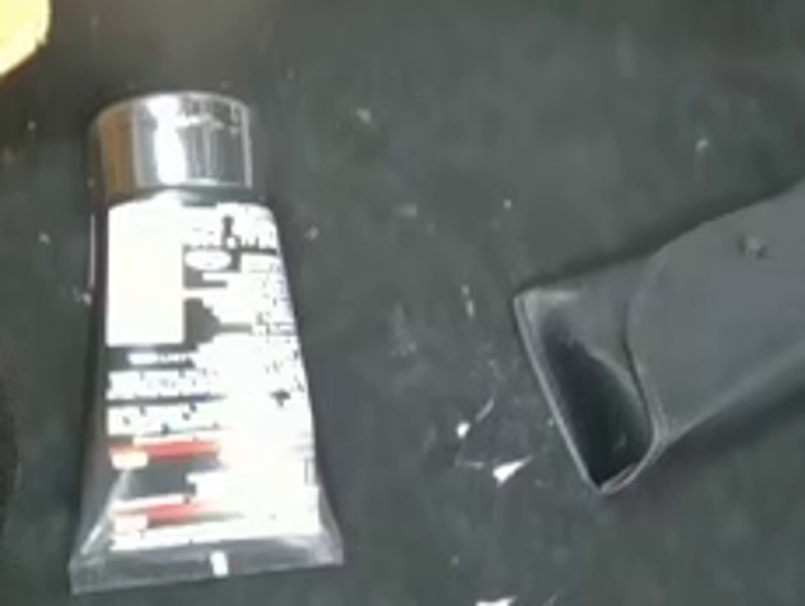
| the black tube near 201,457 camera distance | 302 mm |
